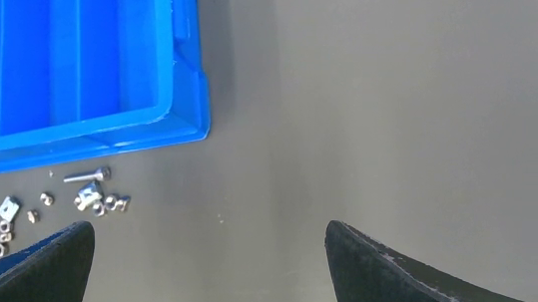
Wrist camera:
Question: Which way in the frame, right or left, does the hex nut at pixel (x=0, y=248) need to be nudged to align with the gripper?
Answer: right

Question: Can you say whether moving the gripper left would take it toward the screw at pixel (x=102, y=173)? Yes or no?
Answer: yes

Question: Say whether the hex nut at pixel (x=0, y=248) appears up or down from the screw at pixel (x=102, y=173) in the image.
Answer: down

